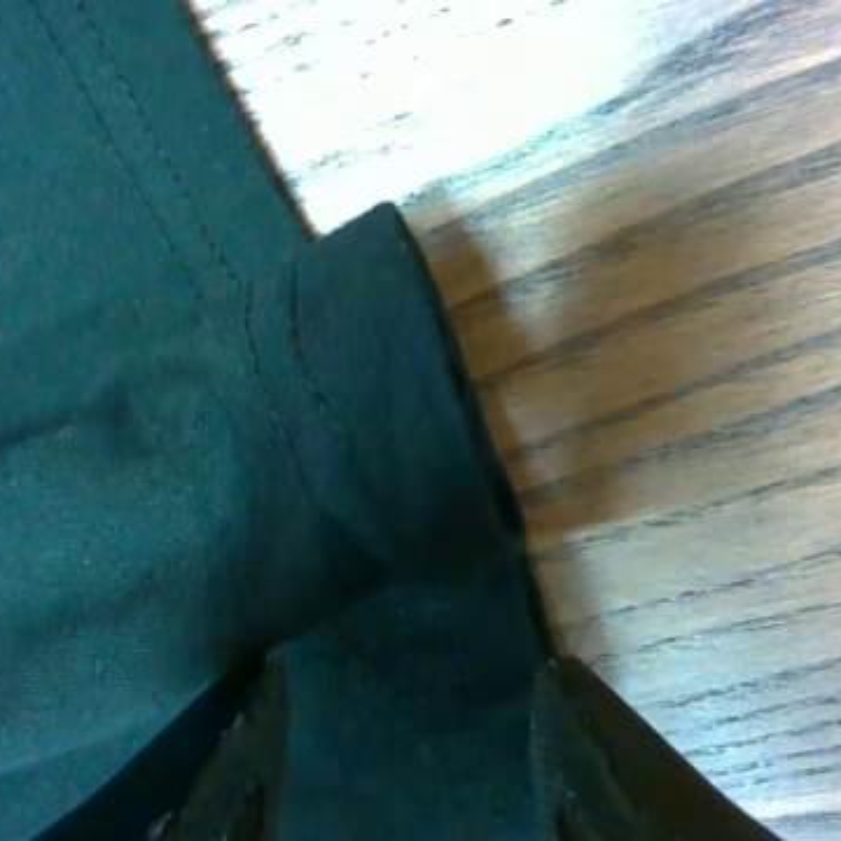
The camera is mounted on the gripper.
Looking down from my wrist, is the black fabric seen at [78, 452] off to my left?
yes
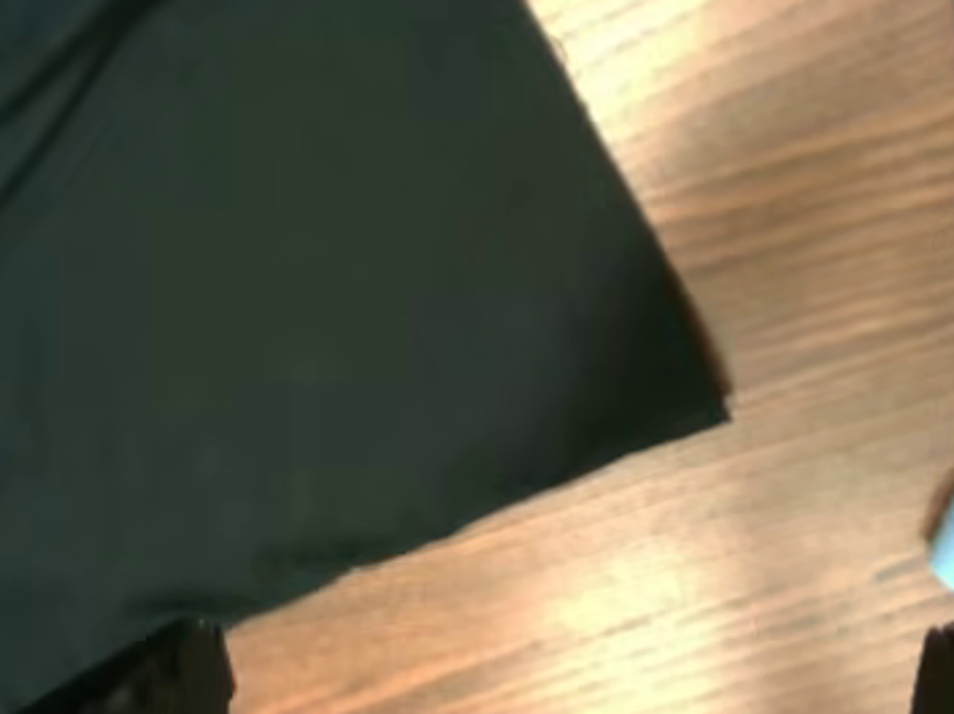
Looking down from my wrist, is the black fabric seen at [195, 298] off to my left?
yes
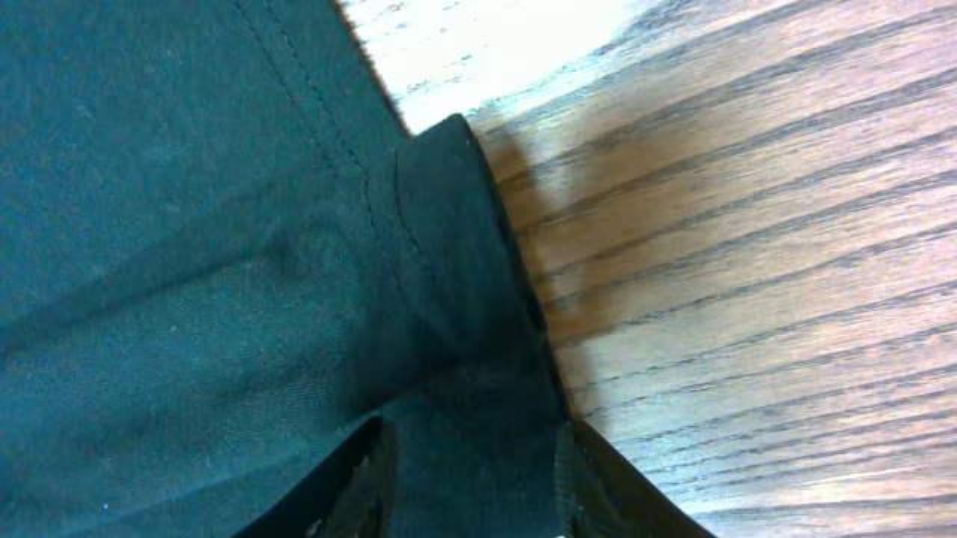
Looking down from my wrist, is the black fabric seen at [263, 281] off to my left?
yes
